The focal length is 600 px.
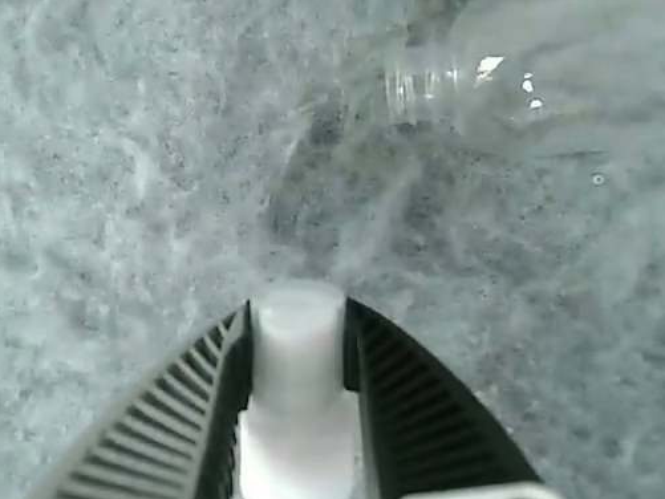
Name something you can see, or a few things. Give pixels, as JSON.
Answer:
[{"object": "clear bottle", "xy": [546, 53]}]

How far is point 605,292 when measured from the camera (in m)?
0.159

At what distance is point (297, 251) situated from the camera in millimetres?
167

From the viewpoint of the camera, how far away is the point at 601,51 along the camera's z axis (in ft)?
0.506

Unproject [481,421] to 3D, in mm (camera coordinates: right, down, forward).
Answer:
(23, 27, 94)

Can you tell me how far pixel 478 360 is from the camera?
165mm

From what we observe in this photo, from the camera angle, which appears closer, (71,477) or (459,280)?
(71,477)

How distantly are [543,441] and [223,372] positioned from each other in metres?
0.101

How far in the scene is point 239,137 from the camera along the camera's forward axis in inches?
6.53

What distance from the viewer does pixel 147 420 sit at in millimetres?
95

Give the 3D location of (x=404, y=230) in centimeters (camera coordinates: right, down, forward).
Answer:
(2.0, -0.5, 16.3)

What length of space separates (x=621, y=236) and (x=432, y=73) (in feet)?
0.215

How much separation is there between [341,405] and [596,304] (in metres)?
0.076

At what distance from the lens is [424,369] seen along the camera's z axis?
10.8 centimetres

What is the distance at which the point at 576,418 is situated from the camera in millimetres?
163

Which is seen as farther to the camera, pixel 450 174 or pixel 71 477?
pixel 450 174

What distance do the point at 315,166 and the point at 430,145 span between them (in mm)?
32
